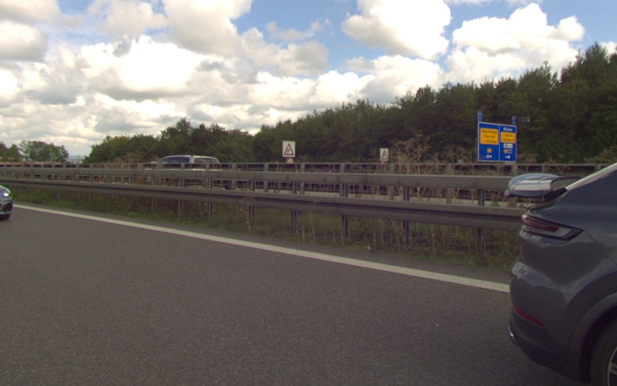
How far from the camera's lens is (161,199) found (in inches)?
506

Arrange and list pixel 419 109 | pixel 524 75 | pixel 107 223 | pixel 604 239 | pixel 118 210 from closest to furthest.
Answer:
pixel 604 239
pixel 107 223
pixel 118 210
pixel 524 75
pixel 419 109

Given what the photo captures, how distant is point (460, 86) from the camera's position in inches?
2999

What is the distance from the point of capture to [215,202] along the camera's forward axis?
1130cm

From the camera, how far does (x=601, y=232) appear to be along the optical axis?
2.49 metres

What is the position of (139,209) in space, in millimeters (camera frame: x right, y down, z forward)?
(-4858, 430, 14668)

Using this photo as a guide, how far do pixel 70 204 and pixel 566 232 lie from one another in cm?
1662

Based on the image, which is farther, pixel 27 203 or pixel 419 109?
pixel 419 109

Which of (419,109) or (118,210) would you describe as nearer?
(118,210)

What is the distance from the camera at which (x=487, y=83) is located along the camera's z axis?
244 feet

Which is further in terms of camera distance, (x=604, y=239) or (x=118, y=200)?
(x=118, y=200)

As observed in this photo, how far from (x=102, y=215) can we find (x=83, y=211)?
2.49 meters

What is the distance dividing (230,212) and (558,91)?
204ft

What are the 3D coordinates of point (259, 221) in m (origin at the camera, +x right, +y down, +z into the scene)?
(-1.05, 0.58, 10.96)

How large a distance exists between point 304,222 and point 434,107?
67351 millimetres

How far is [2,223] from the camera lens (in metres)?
12.2

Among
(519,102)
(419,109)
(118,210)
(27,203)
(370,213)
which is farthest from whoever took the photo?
(419,109)

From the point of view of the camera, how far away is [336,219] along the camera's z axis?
10716mm

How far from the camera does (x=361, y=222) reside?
34.3 ft

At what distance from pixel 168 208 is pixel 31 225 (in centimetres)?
328

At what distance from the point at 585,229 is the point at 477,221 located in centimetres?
55

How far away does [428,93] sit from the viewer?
255 ft

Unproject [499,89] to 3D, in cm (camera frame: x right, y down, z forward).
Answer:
(2796, -1462, 7059)
